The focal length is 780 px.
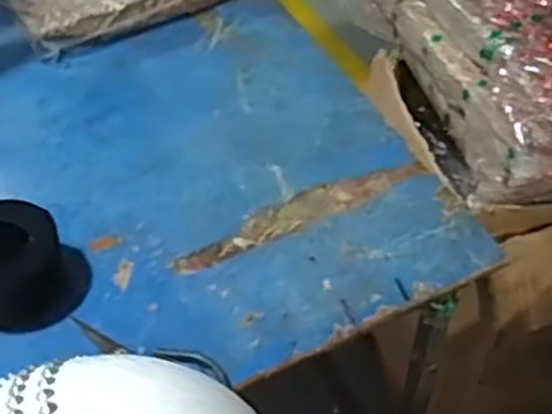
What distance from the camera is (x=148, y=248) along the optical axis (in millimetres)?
894

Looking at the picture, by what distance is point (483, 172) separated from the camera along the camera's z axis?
0.983 m

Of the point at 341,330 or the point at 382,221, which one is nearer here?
the point at 341,330

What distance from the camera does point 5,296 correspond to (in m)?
0.796

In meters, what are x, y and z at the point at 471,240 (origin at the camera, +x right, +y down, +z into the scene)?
(0.226, 0.038, 0.872)

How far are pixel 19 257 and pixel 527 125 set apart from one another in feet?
1.830

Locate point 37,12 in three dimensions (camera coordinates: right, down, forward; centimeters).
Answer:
(-33.6, -27.9, 116.0)

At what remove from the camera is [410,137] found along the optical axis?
3.511ft

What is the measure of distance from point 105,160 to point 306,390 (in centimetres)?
77.4

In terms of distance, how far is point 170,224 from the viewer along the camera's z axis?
36.11 inches

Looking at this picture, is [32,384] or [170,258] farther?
[170,258]

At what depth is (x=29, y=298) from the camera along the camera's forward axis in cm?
81.1

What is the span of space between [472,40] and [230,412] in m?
0.733

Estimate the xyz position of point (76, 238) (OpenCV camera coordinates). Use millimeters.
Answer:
(-220, 36, 902)

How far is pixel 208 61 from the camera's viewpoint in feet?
3.769

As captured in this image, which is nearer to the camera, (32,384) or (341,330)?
(32,384)

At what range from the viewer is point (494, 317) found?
41.51 inches

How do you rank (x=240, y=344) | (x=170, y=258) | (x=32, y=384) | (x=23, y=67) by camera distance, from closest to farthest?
(x=32, y=384) → (x=240, y=344) → (x=170, y=258) → (x=23, y=67)

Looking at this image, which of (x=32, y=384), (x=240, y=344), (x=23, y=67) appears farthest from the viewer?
(x=23, y=67)

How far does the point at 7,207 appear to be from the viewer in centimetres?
84.2

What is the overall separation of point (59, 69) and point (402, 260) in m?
0.586

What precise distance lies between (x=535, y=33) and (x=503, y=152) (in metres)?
0.155

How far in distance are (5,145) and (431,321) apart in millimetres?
584
